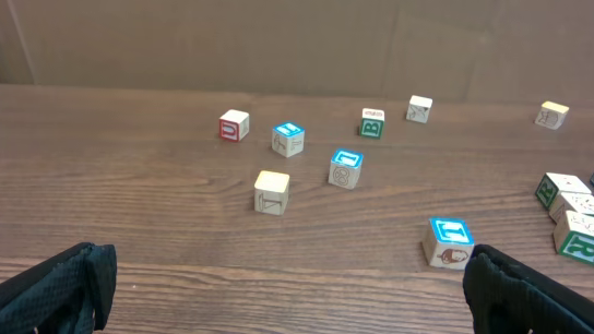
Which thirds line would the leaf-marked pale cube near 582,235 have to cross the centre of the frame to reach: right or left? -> left
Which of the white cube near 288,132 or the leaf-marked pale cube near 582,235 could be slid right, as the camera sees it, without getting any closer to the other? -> the leaf-marked pale cube
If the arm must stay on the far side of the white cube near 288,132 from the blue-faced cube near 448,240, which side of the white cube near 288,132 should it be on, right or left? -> left
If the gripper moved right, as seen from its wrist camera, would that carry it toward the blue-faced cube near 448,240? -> yes
